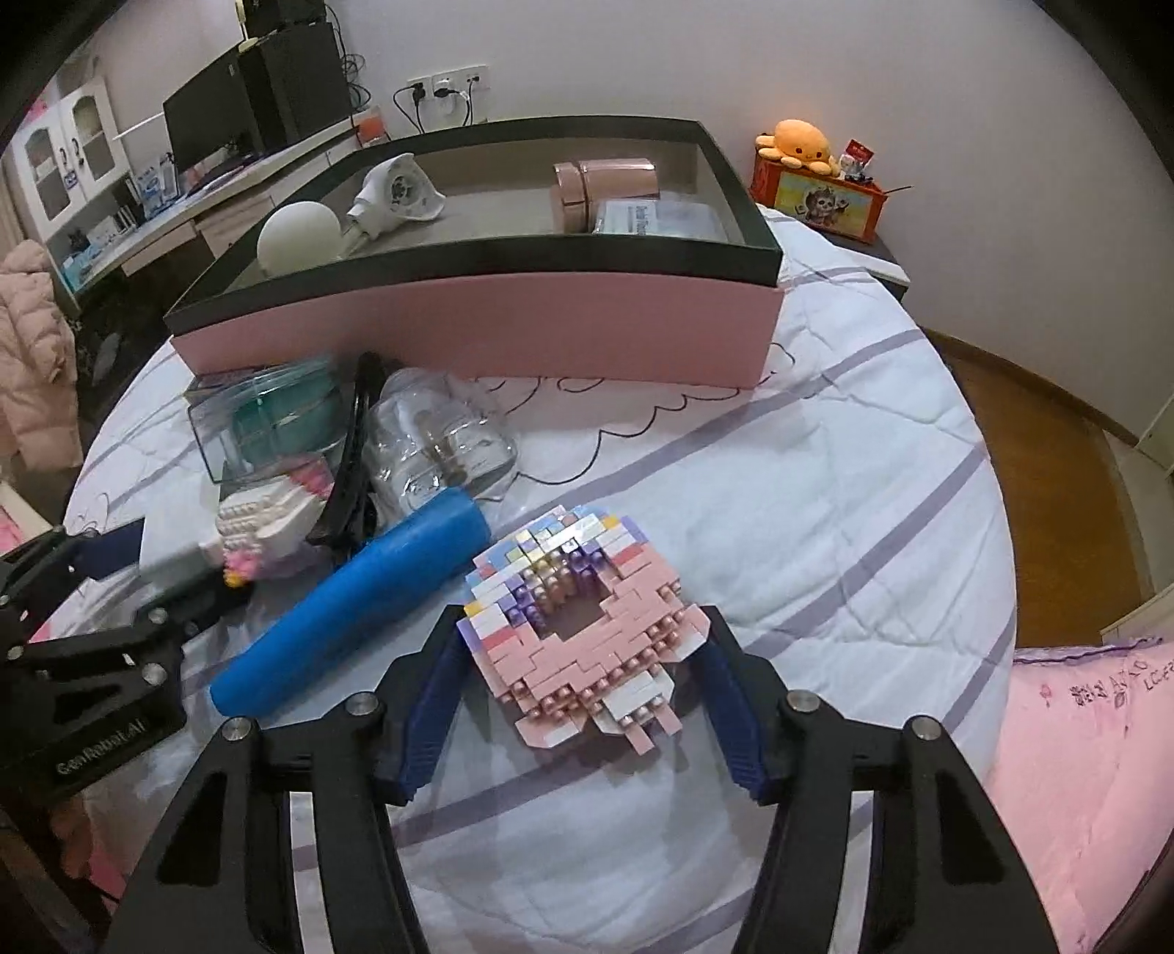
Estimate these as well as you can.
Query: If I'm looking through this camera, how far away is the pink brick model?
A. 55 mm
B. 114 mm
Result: B
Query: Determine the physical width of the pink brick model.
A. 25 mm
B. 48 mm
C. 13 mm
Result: B
